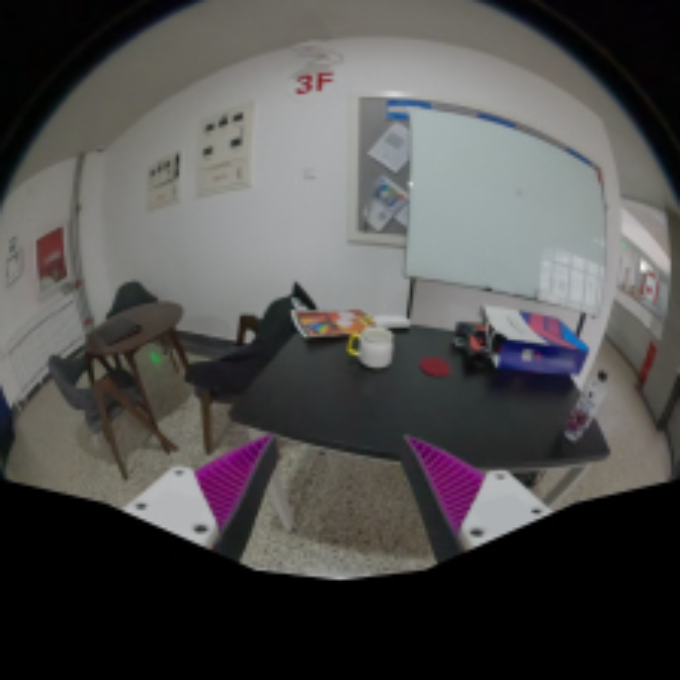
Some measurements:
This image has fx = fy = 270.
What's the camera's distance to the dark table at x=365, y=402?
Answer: 59.4 centimeters
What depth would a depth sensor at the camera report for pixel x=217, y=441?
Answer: 139.2 centimeters
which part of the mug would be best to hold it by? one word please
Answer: handle
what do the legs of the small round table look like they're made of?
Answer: brown wood
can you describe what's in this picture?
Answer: a gripper with two purple-ridged fingers faces a black table holding a mug, a box, a bottle and some other items, with a whiteboard behind it and a small round table with chairs off to the left.
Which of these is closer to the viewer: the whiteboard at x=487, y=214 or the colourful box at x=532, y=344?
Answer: The colourful box
